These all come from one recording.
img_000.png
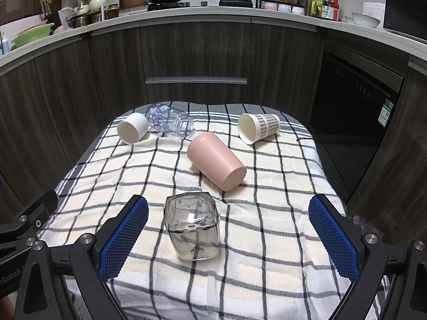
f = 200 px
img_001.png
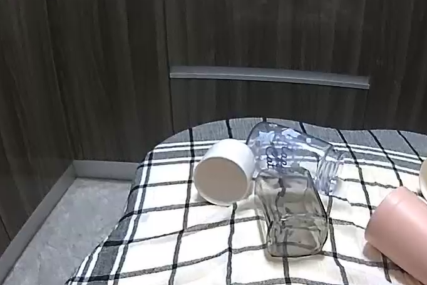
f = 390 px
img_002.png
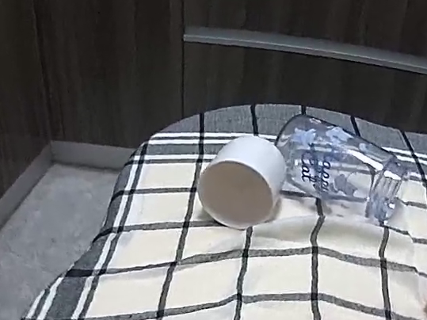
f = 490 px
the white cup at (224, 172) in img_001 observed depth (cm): 45.2
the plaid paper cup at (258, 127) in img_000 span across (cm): 6.2
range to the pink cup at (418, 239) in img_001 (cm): 34.5
